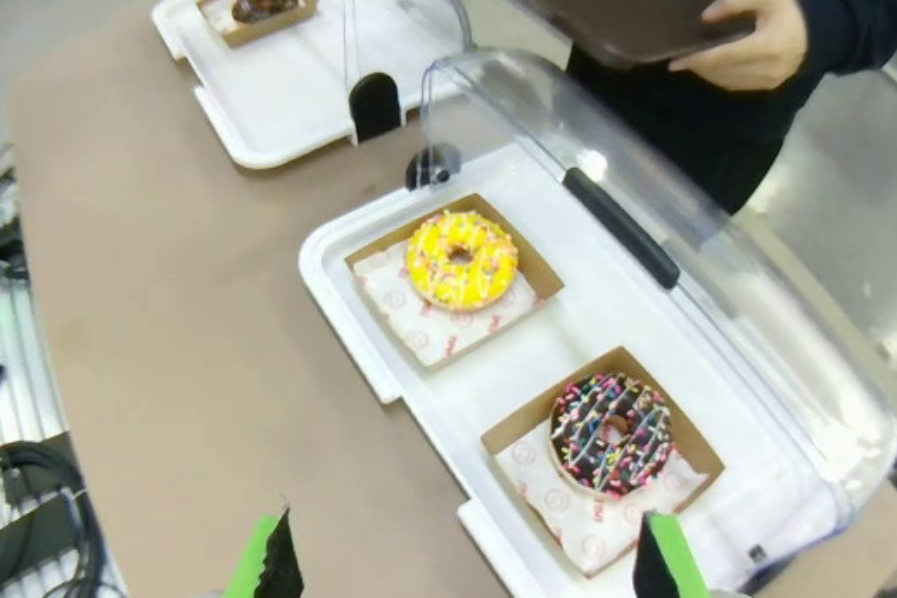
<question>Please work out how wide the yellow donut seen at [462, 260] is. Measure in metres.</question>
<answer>0.094 metres</answer>
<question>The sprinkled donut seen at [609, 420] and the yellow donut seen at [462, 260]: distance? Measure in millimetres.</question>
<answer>184 millimetres</answer>
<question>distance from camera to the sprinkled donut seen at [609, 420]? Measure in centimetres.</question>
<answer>44.8 centimetres</answer>
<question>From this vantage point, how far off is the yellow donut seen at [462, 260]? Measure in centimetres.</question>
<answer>52.6 centimetres</answer>
